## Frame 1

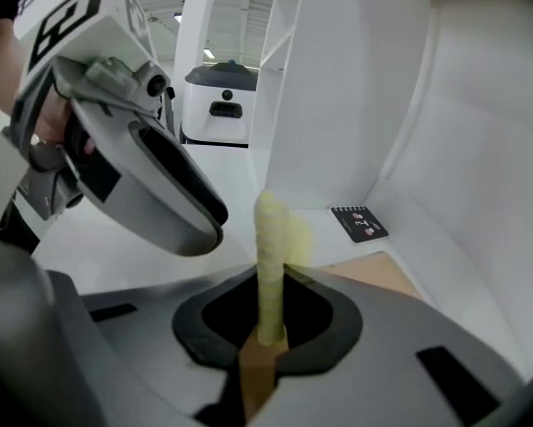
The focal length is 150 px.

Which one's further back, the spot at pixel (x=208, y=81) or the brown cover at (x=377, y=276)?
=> The spot at pixel (x=208, y=81)
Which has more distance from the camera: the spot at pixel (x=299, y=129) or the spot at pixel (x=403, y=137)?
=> The spot at pixel (x=403, y=137)
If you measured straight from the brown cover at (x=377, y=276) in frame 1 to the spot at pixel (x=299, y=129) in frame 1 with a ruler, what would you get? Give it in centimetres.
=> 19 cm
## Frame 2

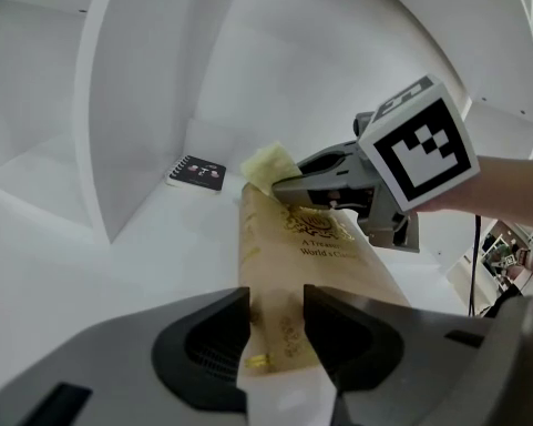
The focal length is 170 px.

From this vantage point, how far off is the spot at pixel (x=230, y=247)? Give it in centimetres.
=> 19 cm
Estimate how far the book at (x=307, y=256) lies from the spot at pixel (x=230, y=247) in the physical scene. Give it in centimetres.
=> 9 cm
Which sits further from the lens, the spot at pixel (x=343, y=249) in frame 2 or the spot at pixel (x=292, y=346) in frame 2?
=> The spot at pixel (x=343, y=249) in frame 2
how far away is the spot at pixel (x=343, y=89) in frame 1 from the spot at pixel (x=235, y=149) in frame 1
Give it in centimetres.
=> 37 cm
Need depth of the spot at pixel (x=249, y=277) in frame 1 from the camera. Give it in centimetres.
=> 9 cm
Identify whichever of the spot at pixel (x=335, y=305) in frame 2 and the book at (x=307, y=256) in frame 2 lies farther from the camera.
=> The book at (x=307, y=256) in frame 2
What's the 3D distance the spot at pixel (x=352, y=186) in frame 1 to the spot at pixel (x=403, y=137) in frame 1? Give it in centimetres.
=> 14 cm
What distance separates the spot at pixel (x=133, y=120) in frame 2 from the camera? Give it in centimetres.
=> 11 cm
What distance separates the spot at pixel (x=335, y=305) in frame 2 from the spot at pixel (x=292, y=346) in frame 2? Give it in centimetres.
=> 6 cm
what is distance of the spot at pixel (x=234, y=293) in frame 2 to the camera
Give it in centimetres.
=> 9 cm
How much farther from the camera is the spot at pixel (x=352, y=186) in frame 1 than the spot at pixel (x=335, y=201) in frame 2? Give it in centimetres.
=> 9 cm
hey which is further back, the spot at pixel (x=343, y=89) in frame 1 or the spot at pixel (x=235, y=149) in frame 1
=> The spot at pixel (x=235, y=149) in frame 1
